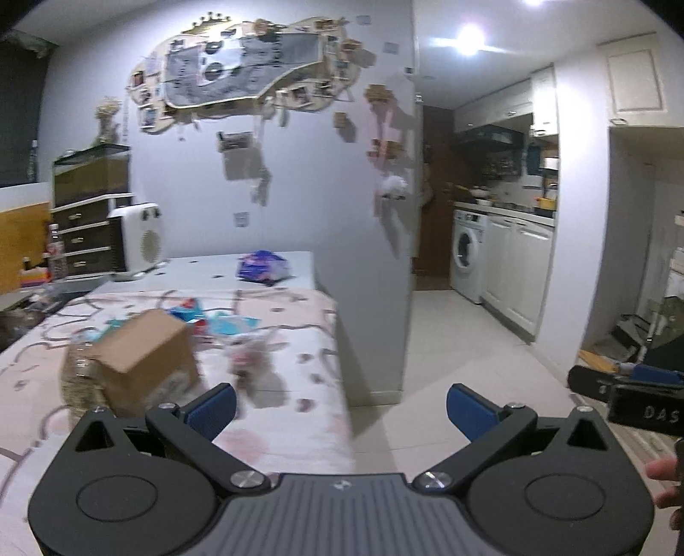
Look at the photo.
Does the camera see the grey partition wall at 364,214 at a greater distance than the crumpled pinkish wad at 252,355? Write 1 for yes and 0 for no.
1
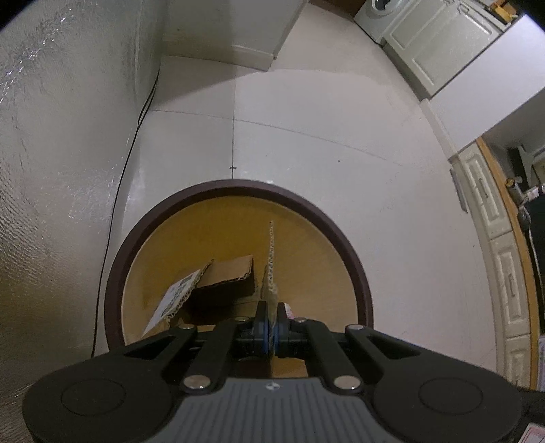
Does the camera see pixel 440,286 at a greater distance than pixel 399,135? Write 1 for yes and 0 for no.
0
